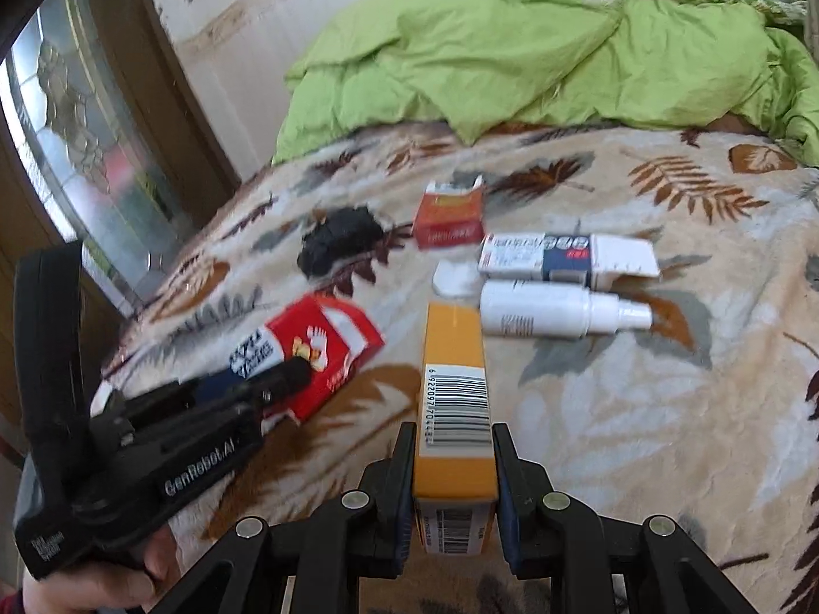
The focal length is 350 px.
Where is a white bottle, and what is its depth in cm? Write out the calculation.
Location: (512, 309)
Edge pixels: (565, 337), (567, 283)
Size in pixels = √((567 − 565)² + (337 − 283)²) = 54 px
True size ≈ 3.0 cm
Depth = focal length × true size ÷ size in pixels = 350 × 3.0 ÷ 54 = 19.4 cm
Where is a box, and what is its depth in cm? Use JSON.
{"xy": [455, 486], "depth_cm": 9.2}
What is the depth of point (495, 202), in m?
0.313
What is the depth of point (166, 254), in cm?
73.0
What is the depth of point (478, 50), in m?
0.373
